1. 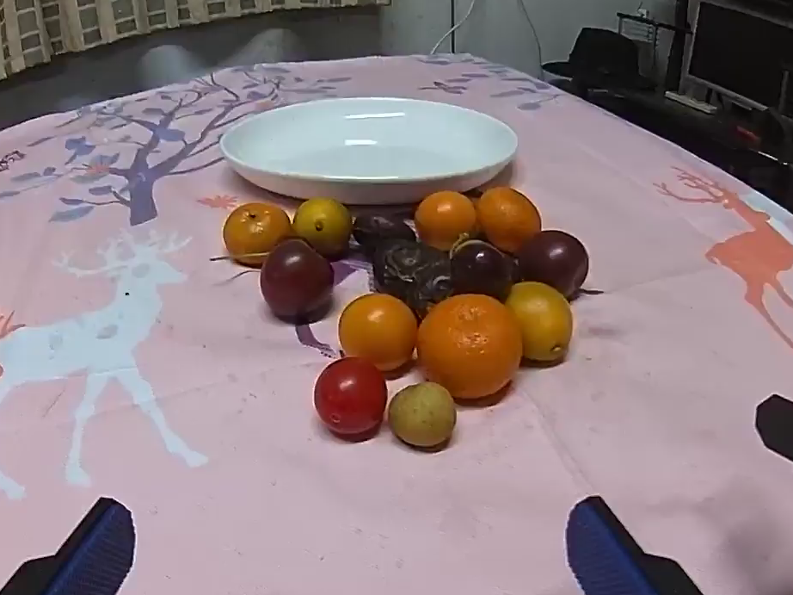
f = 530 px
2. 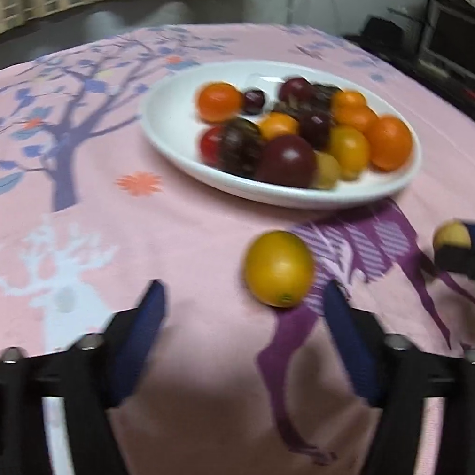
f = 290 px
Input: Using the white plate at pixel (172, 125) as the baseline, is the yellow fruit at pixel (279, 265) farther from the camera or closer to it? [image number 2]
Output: closer
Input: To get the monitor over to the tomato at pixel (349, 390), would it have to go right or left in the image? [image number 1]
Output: left
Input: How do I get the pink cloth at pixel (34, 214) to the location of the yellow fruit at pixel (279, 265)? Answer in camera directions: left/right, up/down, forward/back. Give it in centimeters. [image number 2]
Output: 17.2 right, then 2.3 down, then 4.2 back
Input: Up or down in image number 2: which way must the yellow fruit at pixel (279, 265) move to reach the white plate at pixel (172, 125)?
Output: up
